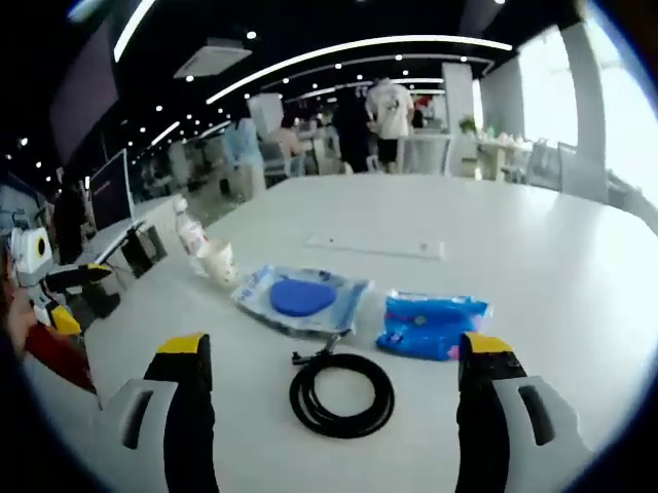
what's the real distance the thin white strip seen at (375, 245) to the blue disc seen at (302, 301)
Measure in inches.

Close to 7.7 in.

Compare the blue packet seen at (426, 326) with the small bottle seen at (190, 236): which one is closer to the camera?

The blue packet is nearer the lens.

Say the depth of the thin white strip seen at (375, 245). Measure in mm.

Roughly 434 mm from the viewpoint.

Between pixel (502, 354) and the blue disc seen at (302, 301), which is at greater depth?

Looks like the blue disc seen at (302, 301).

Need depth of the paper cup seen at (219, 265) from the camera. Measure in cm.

It's roughly 34.9 cm from the lens.

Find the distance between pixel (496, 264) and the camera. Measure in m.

Pixel (496, 264) sits about 0.316 m away.

